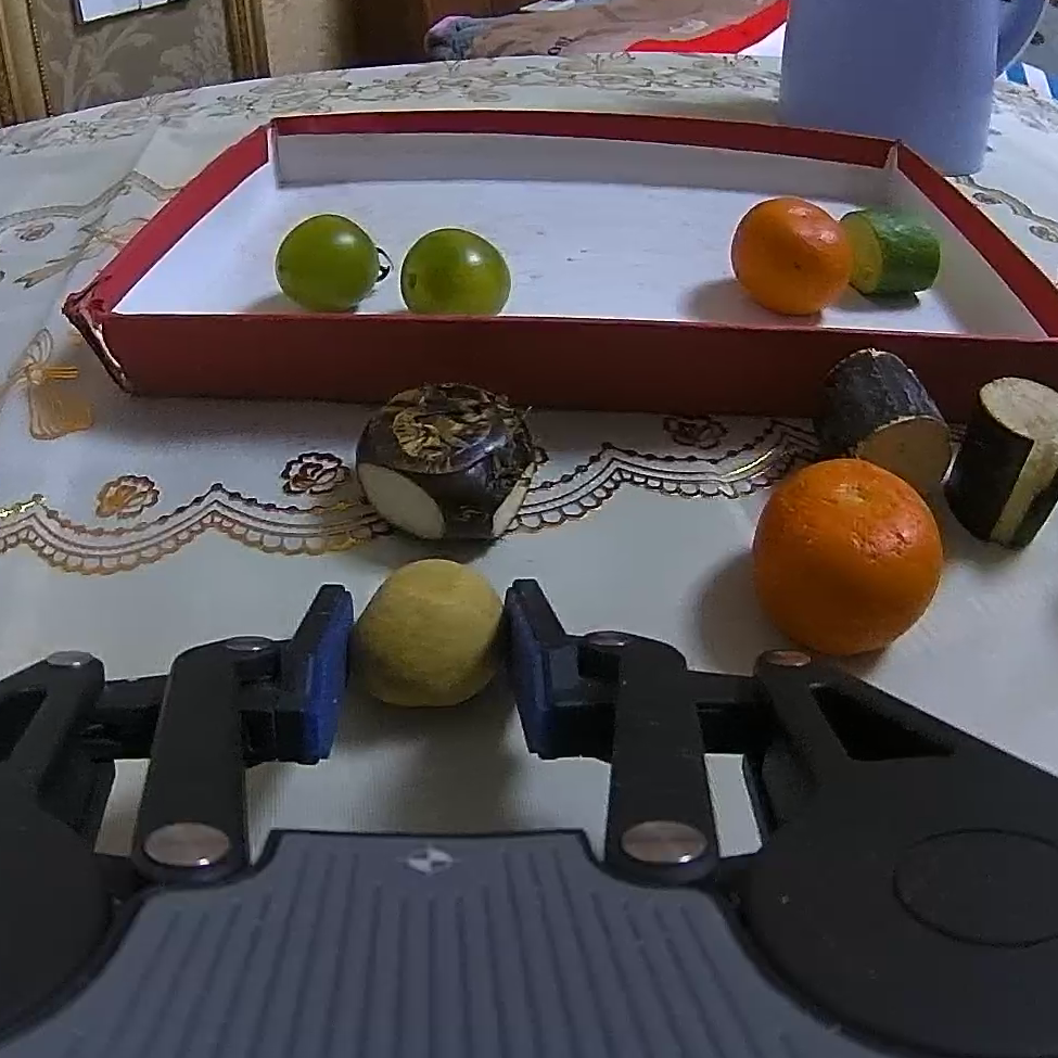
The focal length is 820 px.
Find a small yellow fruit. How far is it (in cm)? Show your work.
Pixel: (428, 634)
Endpoints: (419, 707), (434, 557)
Size in pixels = √((434 − 419)² + (707 − 557)²) = 151 px
Real size ≈ 2.7 cm
Depth = focal length × real size ÷ size in pixels = 820 × 2.7 ÷ 151 = 14.7 cm
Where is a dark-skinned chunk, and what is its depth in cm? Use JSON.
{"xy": [444, 473], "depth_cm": 18.1}
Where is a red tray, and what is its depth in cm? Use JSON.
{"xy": [588, 370], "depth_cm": 21.6}
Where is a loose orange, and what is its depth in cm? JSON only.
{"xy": [845, 558], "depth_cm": 14.3}
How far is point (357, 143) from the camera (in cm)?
37.6
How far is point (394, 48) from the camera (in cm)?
118.1
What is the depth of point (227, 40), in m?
0.99
